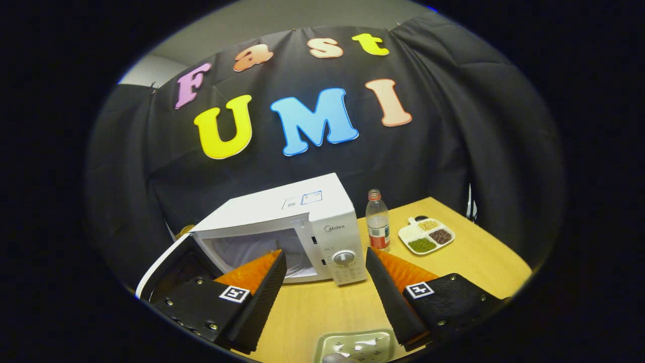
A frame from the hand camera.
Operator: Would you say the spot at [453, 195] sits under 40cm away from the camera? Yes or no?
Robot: No
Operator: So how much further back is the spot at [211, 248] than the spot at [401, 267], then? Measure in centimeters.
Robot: The spot at [211, 248] is farther by 22.3cm.
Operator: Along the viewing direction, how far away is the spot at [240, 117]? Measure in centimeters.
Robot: Roughly 62.2cm from the viewpoint.
